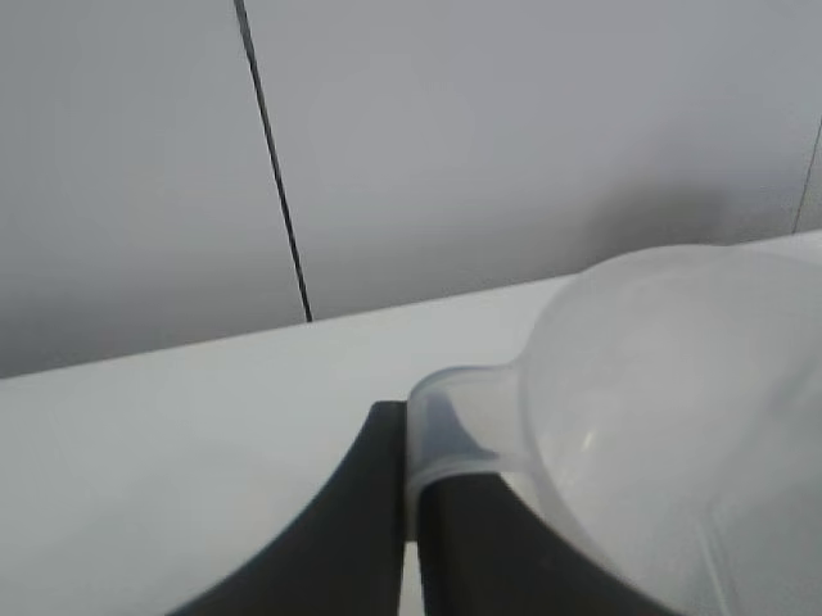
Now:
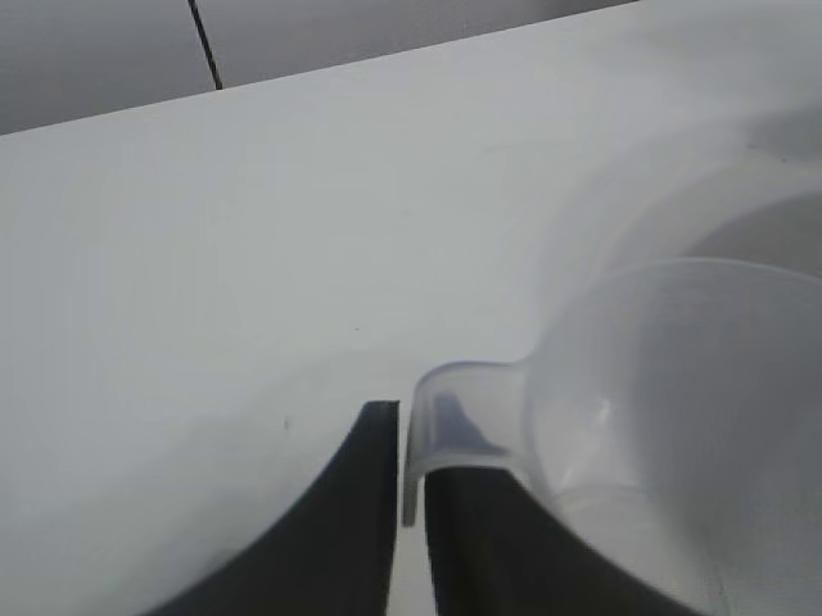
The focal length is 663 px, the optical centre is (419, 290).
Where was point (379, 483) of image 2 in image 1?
on the gripper
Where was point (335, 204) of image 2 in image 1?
hidden
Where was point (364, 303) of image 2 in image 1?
hidden
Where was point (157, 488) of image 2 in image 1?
out of view
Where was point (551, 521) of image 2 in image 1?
on the gripper
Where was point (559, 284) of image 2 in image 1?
[623, 548]
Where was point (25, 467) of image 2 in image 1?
out of view
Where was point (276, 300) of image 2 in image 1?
hidden
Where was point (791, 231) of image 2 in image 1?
out of view
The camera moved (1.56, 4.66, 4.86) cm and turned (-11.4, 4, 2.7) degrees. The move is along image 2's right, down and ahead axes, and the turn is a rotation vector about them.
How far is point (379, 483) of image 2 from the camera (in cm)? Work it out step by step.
Same point in image 1: it moves with the camera, so can't triangulate
Depth by eye: about 9.0 cm
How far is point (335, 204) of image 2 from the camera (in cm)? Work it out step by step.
Same point in image 1: hidden, so can't triangulate
Depth by eye: about 28.4 cm
